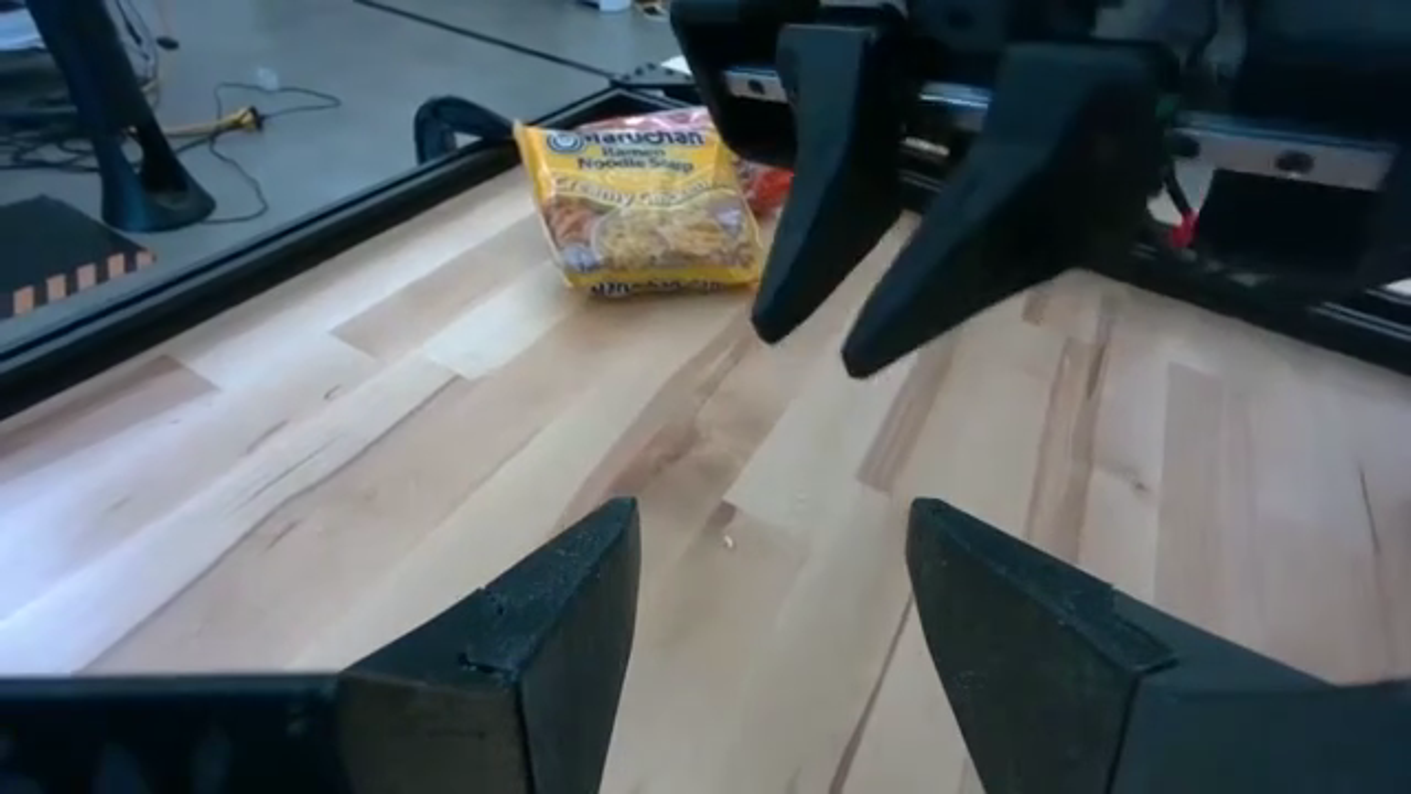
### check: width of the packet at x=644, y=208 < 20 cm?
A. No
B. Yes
B

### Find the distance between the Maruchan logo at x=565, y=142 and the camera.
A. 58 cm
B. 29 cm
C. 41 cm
C

